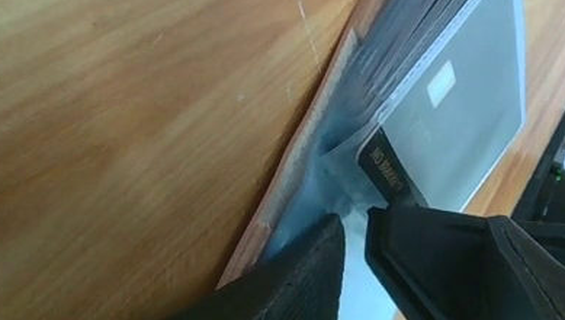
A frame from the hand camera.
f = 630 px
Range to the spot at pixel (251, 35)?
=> It's 4 inches away.
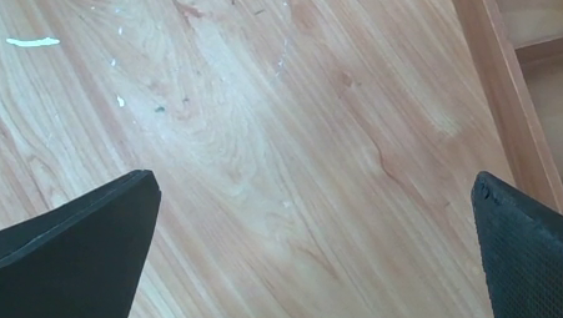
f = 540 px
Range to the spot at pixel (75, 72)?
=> It's 14 inches away.
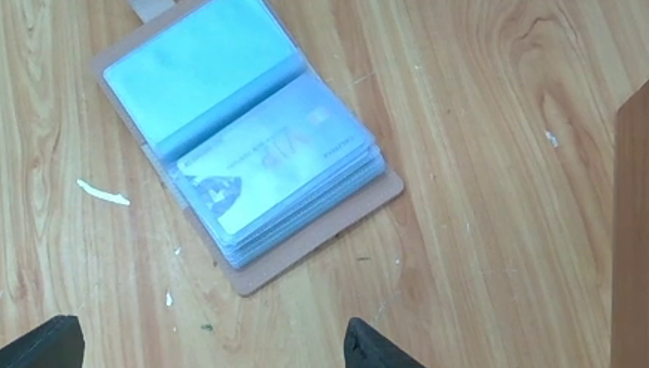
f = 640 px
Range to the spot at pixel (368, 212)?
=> It's 13 inches away.
